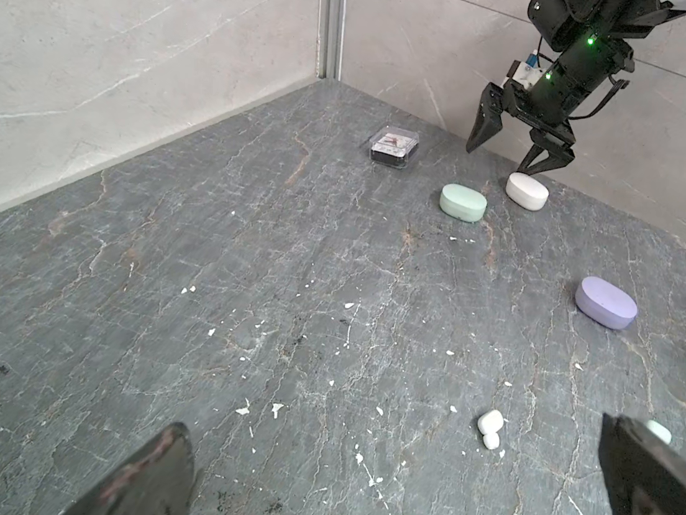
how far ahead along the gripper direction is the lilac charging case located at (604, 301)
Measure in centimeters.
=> 29.0 cm.
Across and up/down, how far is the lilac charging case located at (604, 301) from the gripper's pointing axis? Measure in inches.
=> 8.5 in to the right and 7.4 in down.
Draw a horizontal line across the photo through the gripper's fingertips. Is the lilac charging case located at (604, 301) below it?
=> No.
